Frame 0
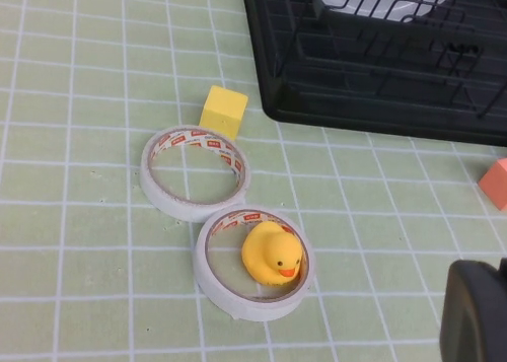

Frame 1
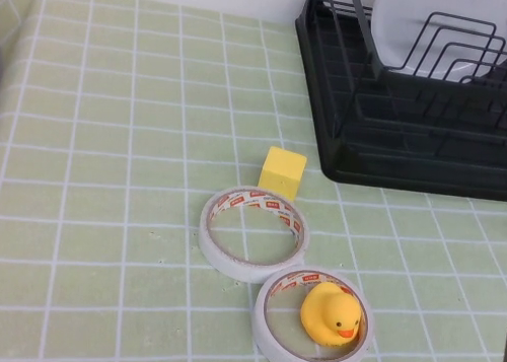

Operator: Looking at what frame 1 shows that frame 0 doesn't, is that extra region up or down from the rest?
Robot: up
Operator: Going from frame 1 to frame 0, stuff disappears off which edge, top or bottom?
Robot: top
